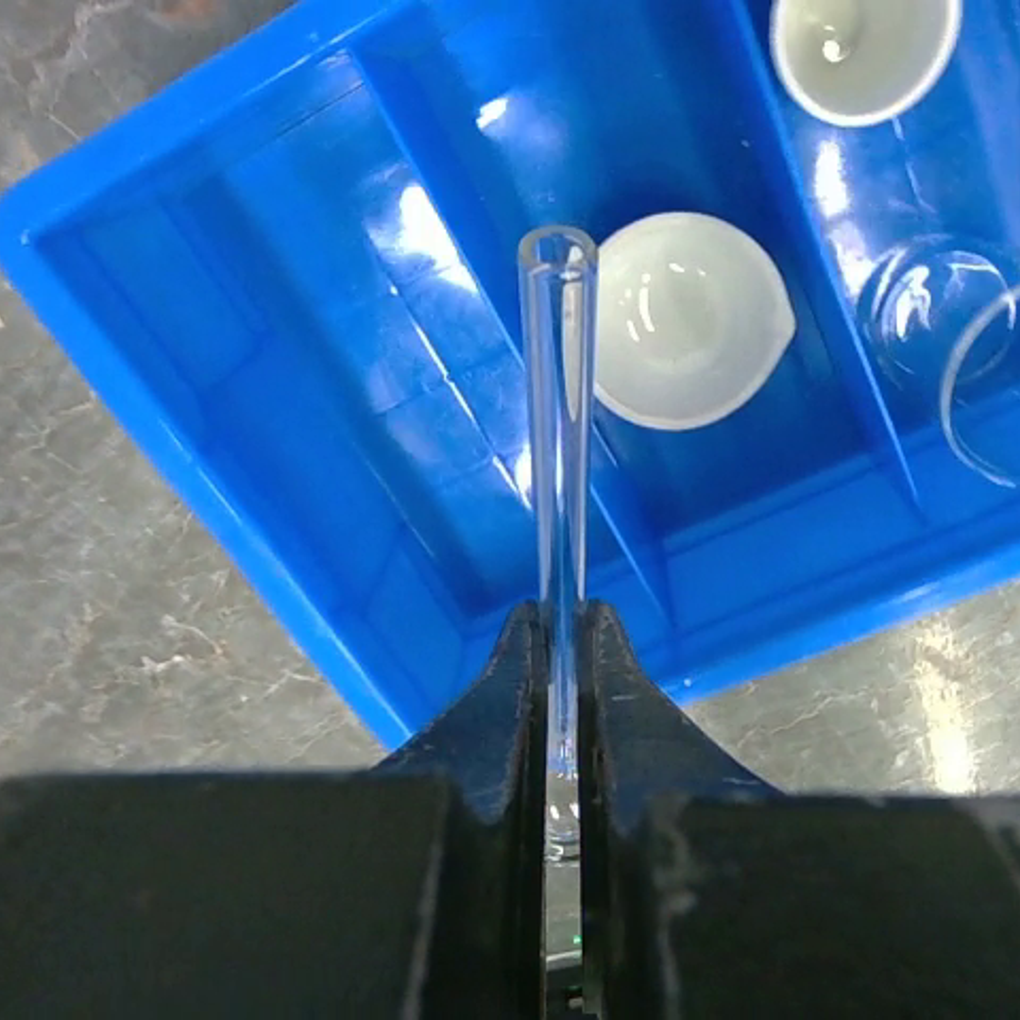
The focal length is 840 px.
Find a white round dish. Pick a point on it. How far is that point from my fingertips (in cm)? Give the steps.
Where the fingertips would meet: at (567, 618), depth ~ 14.9 cm
White round dish: at (695, 309), depth ~ 24.8 cm
Forward = object depth - fingertip depth = 24.8 - 14.9 = 9.9 cm
Right of the fingertips ~ 3.7 cm
Down from the fingertips ~ -8.0 cm
Distance = sqrt(forward**2 + right**2 + down**2) = sqrt(9.9**2 + 3.7**2 + (-8.0)**2) = 13.3 cm
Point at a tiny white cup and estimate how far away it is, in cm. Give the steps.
Position in the image: (855, 62)
Edges: (776, 63), (946, 63)
Apparent span = 946 - 776 = 170 px
Actual span ~ 4.1 cm
Depth = focal length * actual span / apparent span = 840 * 4.1 / 170 = 20.3 cm
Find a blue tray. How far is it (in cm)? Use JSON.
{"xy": [270, 264], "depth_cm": 26.3}
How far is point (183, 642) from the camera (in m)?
0.34
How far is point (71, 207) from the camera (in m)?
0.18
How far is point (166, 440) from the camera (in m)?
0.21
